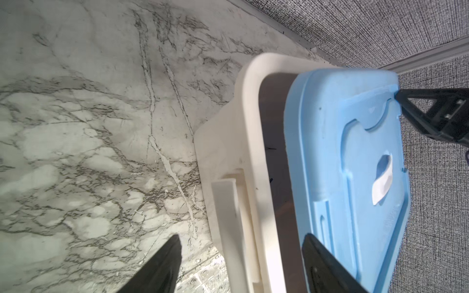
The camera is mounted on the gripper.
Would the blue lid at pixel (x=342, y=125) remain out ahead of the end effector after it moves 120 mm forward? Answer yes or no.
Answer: No.
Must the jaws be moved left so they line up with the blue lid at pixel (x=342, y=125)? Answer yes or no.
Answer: No.
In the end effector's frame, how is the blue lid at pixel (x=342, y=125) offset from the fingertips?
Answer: Right: 79 mm, then up: 48 mm, then forward: 56 mm.
